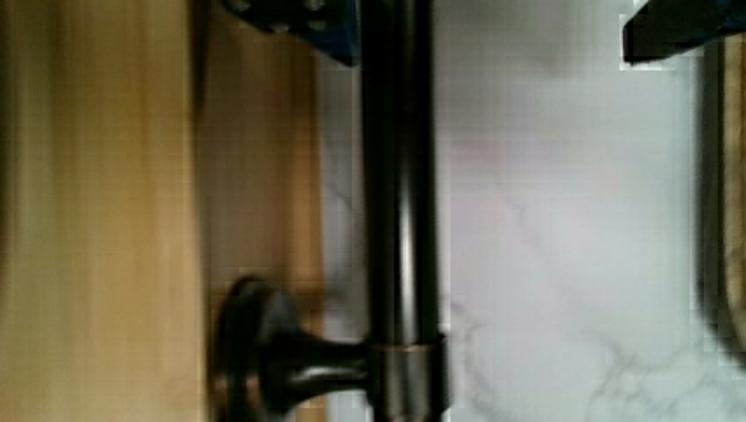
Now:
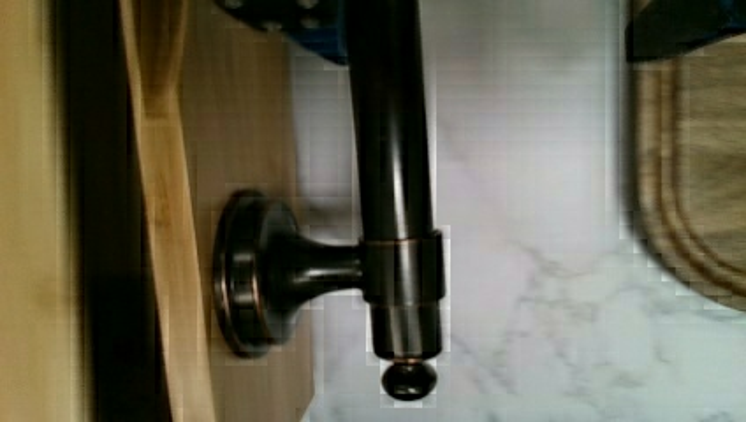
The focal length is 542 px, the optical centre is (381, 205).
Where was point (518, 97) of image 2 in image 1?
[597, 180]
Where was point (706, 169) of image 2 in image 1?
out of view
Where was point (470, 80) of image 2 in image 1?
[548, 160]
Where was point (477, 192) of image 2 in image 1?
[552, 276]
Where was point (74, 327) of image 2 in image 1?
out of view
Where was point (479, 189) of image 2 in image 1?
[554, 272]
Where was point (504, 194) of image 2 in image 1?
[580, 279]
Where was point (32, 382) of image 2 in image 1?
out of view
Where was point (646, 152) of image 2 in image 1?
[737, 245]
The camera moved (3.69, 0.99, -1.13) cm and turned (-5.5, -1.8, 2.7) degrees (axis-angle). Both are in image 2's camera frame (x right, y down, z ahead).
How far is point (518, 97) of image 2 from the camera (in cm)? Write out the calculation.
Match in image 1: (597, 180)
Lens distortion: small
With the camera's turn undone = (597, 180) rotated by (5.5, 1.8, -2.7) degrees = (617, 116)
Shift in x = 617 - 518 = 99 px
Pixels from centre = 617 - 381 = 236 px
Depth = (focal length · move right - pixels from centre · move ahead) / shift = (542 · 3.69 - 236 · (-1.13)) / 99 = (1999.98 - (-266.68)) / 99 = 2266.66 / 99 = 22.9 cm
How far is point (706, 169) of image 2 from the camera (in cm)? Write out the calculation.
Match in image 1: out of view, so can't triangulate
Depth ≈ 20.8 cm
